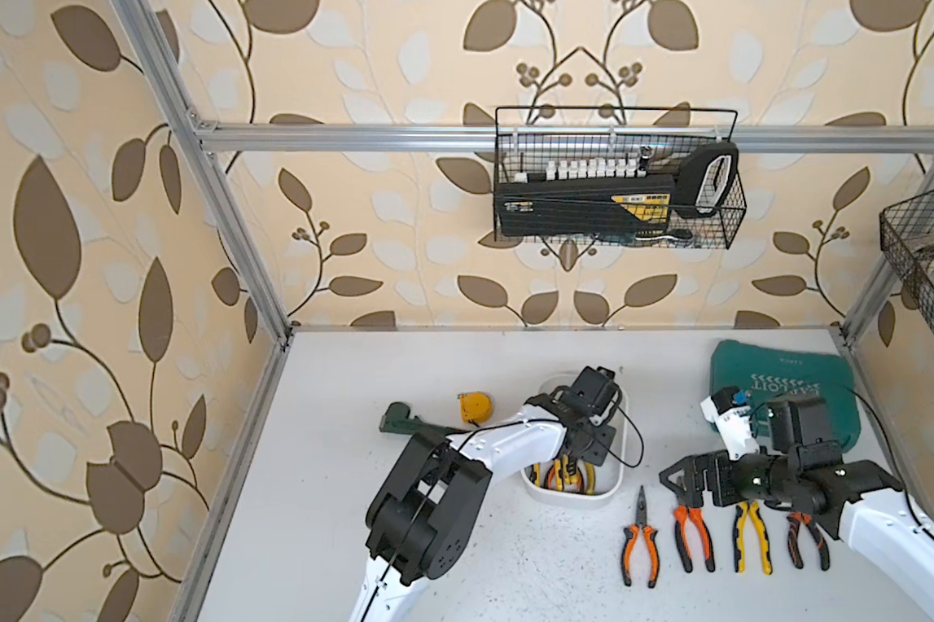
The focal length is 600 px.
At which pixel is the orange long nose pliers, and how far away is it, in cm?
(632, 531), 93.5 cm
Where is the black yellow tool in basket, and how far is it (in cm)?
(657, 192), 82.3 cm
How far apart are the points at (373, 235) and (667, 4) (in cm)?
59.9
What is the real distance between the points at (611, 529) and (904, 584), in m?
0.469
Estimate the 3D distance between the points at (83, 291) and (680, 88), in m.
0.845
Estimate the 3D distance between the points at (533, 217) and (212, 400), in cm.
63.3
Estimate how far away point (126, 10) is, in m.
0.788
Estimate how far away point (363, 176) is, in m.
1.004
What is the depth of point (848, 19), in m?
0.823
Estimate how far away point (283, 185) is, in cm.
101.8
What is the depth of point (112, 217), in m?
0.786
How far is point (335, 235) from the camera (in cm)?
109.3
